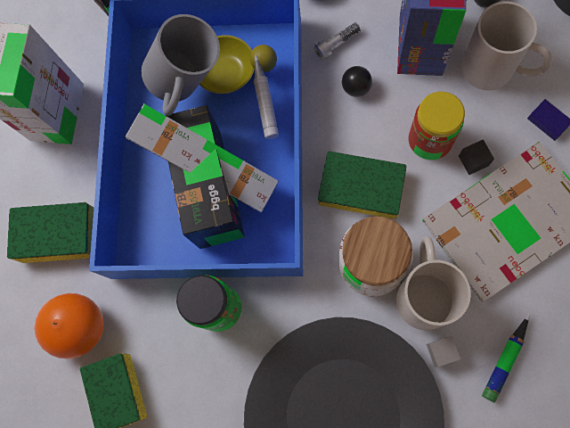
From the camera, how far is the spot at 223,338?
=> ~80.1 cm.
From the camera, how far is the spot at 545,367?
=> ~75.8 cm.
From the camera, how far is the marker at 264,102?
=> ~80.6 cm.
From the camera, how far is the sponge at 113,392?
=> ~76.0 cm.
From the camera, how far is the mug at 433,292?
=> ~78.8 cm.
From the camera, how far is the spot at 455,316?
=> ~69.0 cm.
